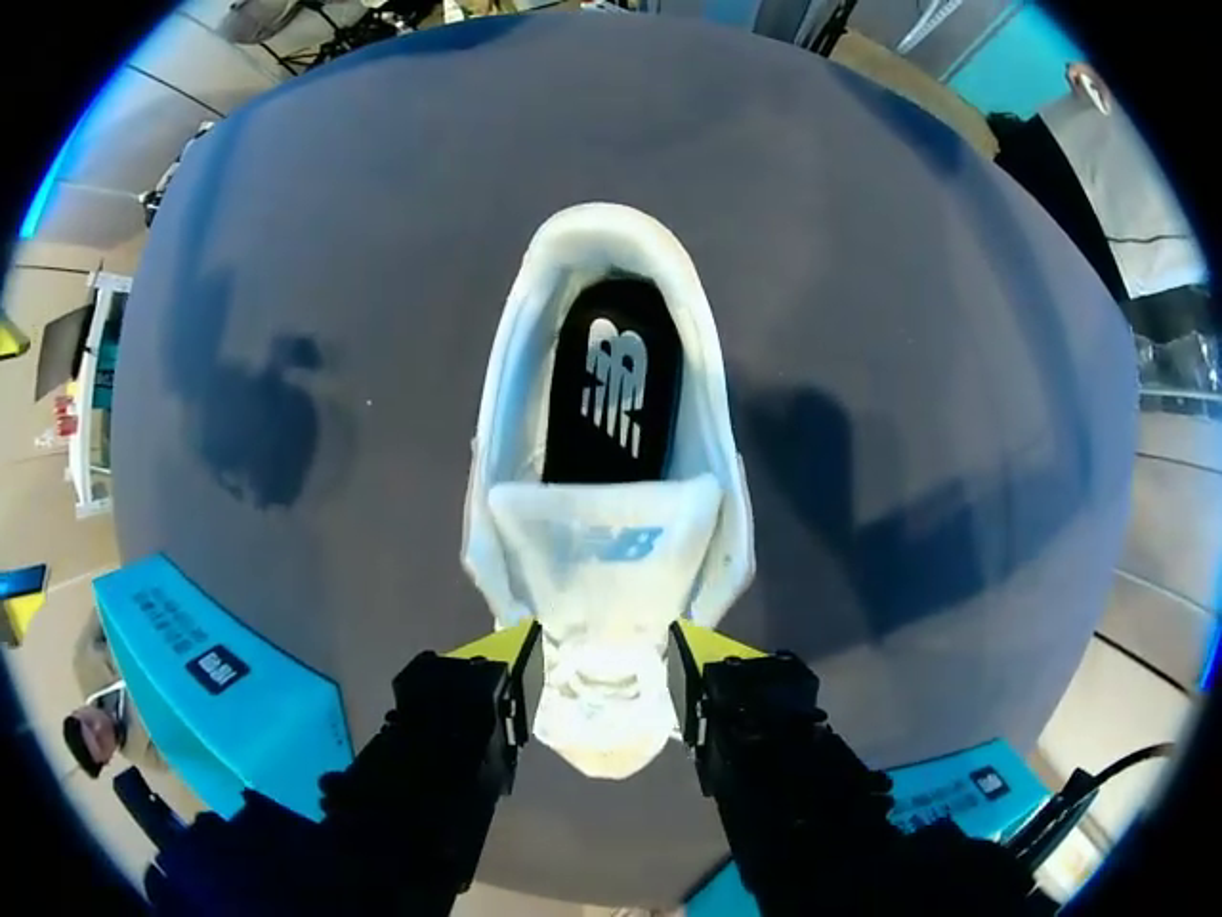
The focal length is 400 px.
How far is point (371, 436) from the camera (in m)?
0.231
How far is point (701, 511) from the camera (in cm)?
11.5
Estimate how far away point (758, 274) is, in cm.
20.8
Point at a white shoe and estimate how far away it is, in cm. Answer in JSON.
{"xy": [608, 505], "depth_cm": 11.1}
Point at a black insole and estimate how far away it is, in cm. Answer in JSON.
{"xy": [617, 377], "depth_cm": 17.4}
